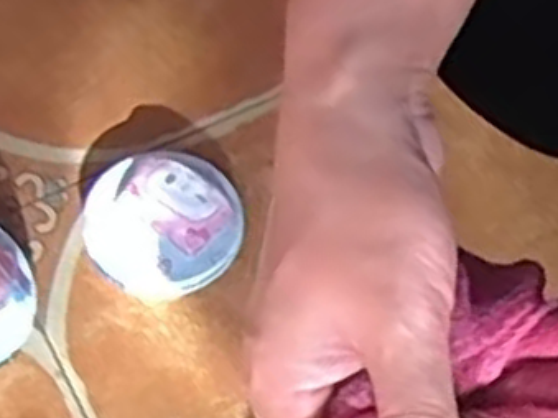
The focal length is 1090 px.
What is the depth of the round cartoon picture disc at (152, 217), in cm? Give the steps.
Endpoints: (80, 223), (245, 223)
True span ≈ 7.4 cm
Span in the image = 245 − 80 = 165 px
Distance from the camera = focal length × true span / span in the image = 1090 × 7.4 / 165 = 48.9 cm
